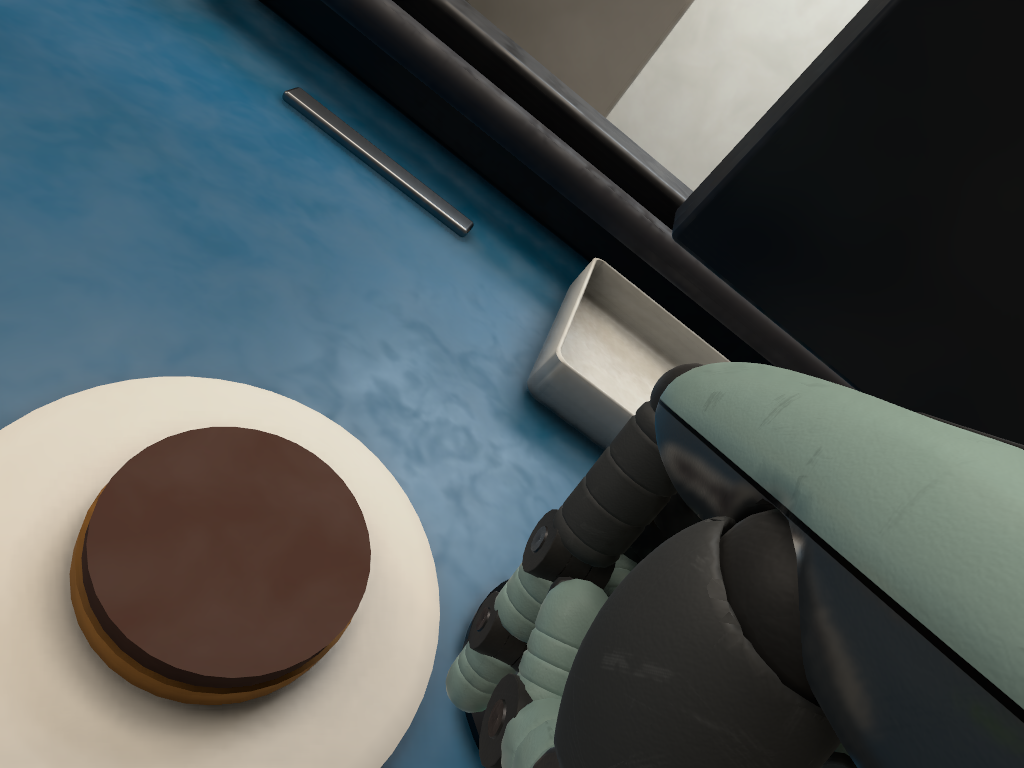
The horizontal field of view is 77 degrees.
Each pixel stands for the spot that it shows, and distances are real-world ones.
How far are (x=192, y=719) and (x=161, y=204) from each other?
1.019 feet

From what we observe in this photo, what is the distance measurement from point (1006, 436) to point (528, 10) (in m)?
1.70

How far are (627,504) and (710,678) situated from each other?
0.203 ft

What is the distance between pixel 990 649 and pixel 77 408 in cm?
32.0

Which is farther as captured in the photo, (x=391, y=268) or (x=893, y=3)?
(x=391, y=268)

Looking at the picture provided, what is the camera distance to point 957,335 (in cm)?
17.9

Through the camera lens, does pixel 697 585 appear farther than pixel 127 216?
No

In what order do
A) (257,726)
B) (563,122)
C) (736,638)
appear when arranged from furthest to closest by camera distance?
1. (563,122)
2. (257,726)
3. (736,638)

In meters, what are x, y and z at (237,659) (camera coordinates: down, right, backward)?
(0.098, -0.098, -0.228)

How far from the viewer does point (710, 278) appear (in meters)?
0.63

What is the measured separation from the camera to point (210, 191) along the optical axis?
437mm

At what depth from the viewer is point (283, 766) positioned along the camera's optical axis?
23.7 centimetres

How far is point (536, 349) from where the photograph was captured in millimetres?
546

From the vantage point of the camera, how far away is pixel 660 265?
2.071ft

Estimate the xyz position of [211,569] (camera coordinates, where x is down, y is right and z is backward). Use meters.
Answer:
(0.070, -0.114, -0.242)

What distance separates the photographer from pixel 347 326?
0.43m

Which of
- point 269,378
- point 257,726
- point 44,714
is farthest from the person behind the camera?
point 269,378

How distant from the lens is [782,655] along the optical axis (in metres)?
0.07

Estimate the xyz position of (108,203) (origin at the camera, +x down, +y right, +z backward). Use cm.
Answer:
(-10.7, -24.0, -38.0)

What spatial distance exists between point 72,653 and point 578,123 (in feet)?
1.92

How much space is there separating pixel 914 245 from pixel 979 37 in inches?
1.92

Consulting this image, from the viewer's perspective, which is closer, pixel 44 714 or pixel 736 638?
pixel 736 638

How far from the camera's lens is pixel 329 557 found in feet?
0.90
